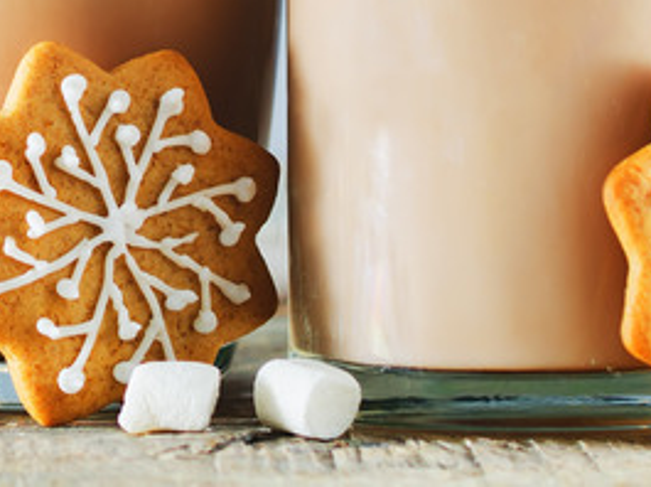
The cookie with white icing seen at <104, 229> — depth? It's 45.0 cm away.
